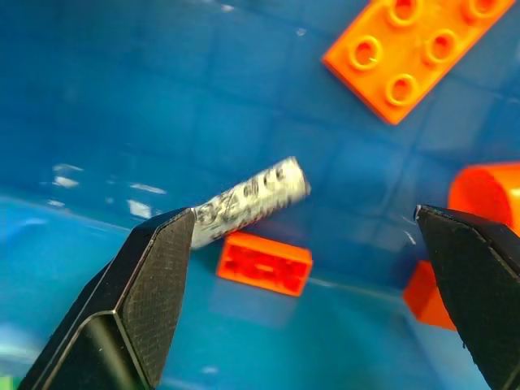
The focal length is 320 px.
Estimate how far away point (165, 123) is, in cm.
11.4
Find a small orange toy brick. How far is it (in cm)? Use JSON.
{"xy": [264, 264], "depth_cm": 12.4}
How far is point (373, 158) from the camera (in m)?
0.12
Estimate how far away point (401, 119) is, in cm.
11.3
